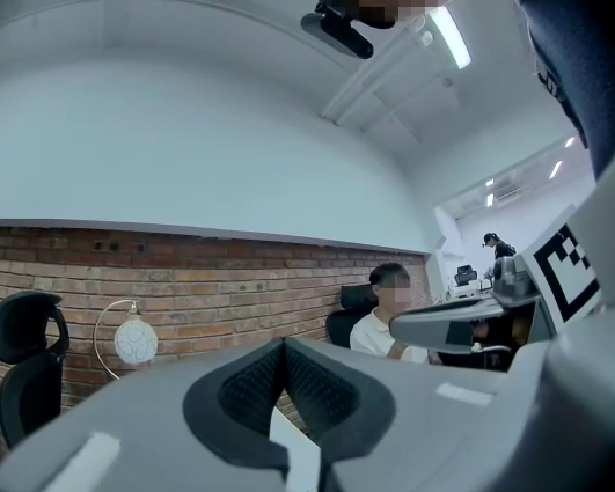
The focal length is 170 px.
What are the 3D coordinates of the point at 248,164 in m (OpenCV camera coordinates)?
(-0.297, -0.426, 0.826)

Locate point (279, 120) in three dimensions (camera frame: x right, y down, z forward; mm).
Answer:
(-181, -927, 1124)

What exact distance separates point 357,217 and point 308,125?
88.8 cm

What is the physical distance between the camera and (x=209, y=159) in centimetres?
69.6

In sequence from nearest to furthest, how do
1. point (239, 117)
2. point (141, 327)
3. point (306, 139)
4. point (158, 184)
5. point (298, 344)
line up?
point (298, 344)
point (141, 327)
point (158, 184)
point (239, 117)
point (306, 139)

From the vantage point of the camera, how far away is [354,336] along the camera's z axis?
2.666ft

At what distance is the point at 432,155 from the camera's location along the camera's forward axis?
240.6 centimetres

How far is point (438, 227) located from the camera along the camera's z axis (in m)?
2.307

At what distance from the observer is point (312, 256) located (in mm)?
1073

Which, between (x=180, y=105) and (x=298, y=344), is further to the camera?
(x=180, y=105)

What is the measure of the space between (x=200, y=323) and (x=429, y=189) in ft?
10.613

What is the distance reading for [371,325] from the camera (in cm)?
81.7

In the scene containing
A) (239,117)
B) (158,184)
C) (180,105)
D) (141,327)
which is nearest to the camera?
(141,327)

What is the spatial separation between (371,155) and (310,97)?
97.3 centimetres

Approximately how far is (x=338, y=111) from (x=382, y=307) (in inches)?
74.62

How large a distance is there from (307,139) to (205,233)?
107.0 cm

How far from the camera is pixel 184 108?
2.224ft

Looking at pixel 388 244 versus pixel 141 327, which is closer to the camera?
pixel 141 327

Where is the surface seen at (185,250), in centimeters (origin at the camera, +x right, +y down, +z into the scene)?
(-52.2, 1.7, 64.3)

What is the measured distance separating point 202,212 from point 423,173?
319.4cm

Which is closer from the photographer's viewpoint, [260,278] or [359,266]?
[260,278]

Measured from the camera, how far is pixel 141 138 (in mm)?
506

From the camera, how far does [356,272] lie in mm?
1296
